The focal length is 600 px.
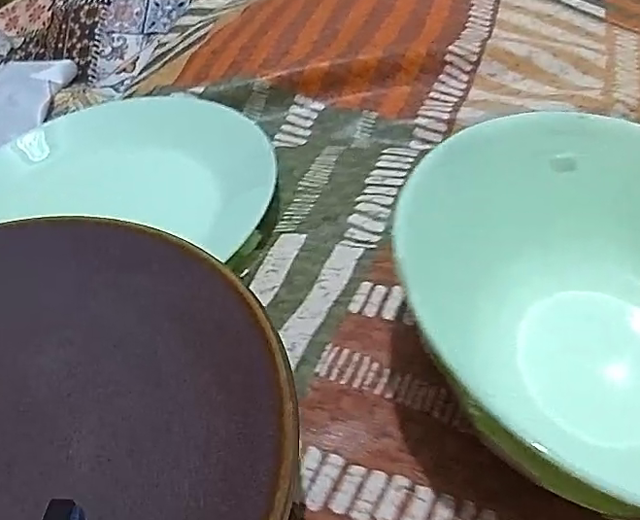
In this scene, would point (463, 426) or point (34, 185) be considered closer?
point (463, 426)

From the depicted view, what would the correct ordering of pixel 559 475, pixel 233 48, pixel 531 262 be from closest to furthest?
1. pixel 559 475
2. pixel 531 262
3. pixel 233 48

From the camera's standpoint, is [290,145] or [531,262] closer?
[531,262]

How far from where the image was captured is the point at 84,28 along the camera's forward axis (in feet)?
2.810

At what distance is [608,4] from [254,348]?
409 mm

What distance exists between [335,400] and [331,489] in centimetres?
2.9

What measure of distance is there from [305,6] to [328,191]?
0.669ft

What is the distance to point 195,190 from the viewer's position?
26.9cm

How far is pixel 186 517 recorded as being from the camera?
10.6 centimetres

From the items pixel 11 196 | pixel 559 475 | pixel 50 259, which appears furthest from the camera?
pixel 11 196

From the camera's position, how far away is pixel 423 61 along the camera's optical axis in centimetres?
33.7

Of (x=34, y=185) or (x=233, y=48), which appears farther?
(x=233, y=48)

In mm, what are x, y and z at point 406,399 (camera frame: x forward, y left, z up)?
(172, -26, -39)

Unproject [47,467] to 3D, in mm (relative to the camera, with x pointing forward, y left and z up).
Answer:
(125, 64, -48)

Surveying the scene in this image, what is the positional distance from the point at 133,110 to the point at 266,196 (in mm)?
123

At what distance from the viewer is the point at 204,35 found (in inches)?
17.70

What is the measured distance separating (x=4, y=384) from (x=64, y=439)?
0.031 m

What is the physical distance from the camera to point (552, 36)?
1.184 ft

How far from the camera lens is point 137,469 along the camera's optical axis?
0.119 m

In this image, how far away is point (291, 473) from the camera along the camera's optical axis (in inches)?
4.27

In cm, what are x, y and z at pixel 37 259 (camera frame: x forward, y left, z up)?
(17.2, 8.6, 0.2)

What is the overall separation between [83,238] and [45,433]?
2.53 inches

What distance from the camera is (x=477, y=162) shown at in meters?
0.187
